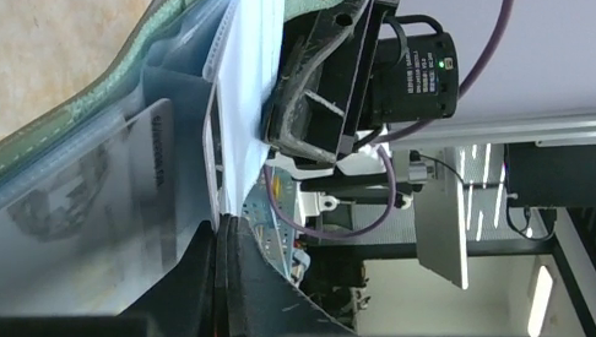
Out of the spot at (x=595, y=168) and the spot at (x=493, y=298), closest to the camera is the spot at (x=595, y=168).
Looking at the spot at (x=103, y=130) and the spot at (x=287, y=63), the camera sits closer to the spot at (x=103, y=130).
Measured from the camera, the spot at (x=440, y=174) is 108.8 cm away.
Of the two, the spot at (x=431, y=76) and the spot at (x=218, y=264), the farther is the spot at (x=431, y=76).
